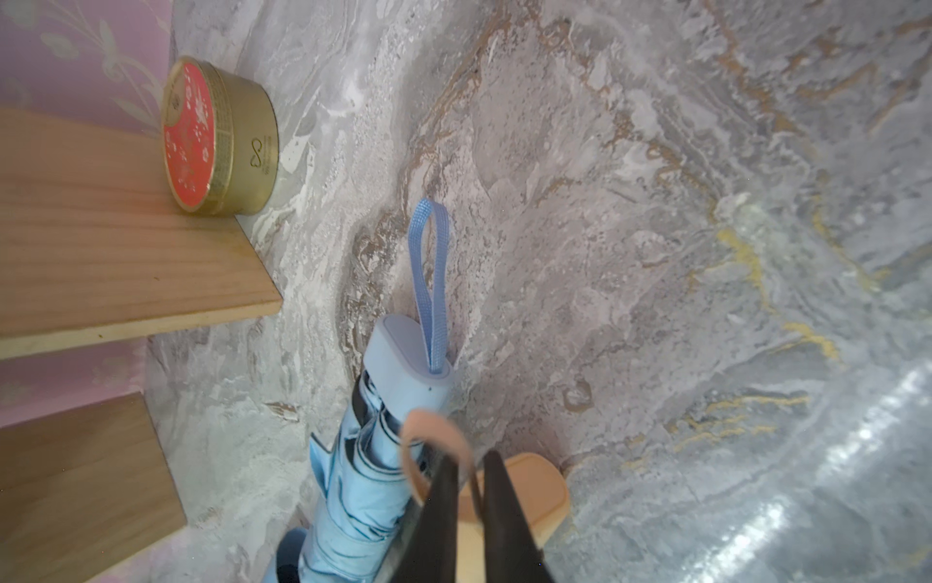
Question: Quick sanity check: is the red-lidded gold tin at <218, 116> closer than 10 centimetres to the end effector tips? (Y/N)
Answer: N

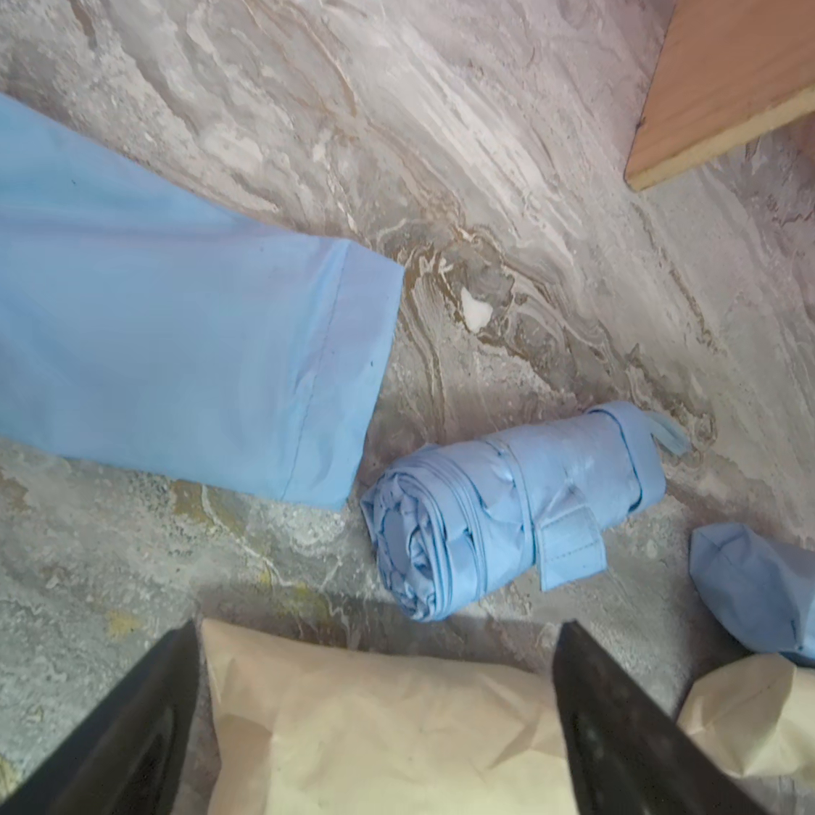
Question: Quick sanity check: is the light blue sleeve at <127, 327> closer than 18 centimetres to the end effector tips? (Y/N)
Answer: Y

